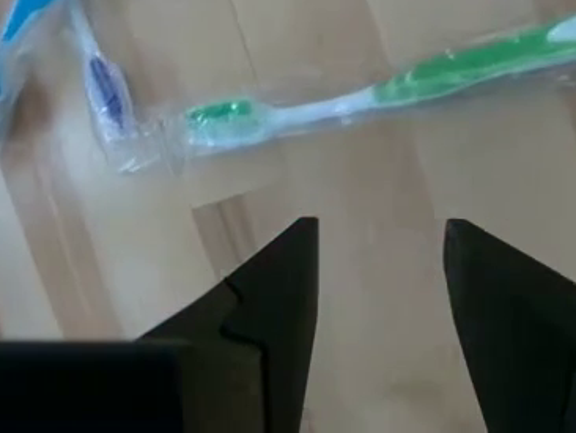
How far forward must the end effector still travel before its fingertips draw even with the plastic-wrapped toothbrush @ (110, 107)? approximately 8 cm
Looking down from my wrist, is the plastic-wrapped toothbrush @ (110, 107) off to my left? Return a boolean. true
